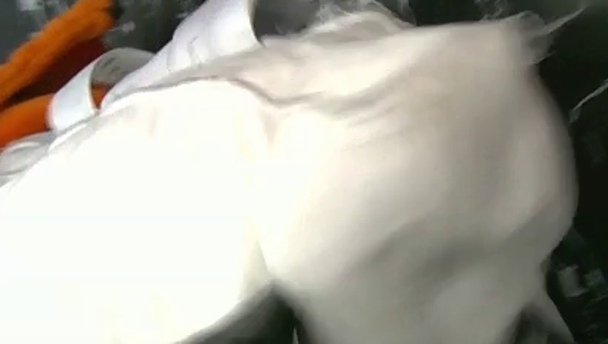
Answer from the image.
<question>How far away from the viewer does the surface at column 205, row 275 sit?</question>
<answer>roughly 5.8 in</answer>
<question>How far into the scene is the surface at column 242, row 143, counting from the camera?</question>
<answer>roughly 5.7 in</answer>
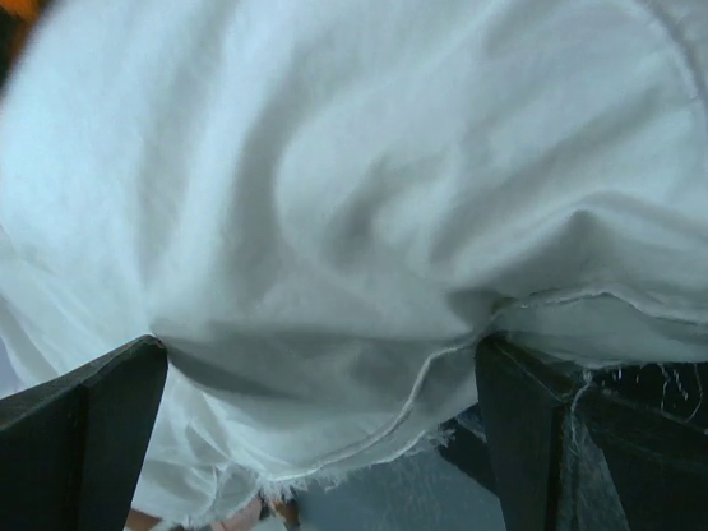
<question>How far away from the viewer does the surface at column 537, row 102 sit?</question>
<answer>roughly 3.9 in</answer>
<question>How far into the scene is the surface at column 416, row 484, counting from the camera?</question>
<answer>roughly 19.4 in</answer>
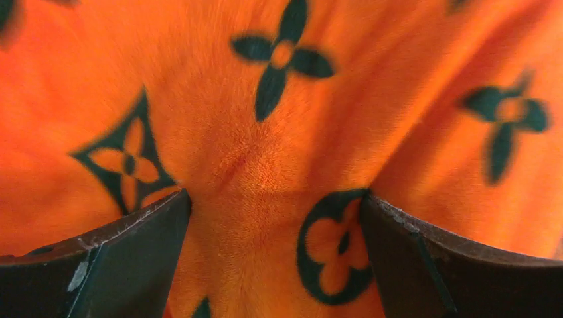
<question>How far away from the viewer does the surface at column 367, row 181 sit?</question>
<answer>roughly 5.4 in</answer>
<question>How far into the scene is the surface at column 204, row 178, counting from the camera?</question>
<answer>roughly 5.3 in</answer>
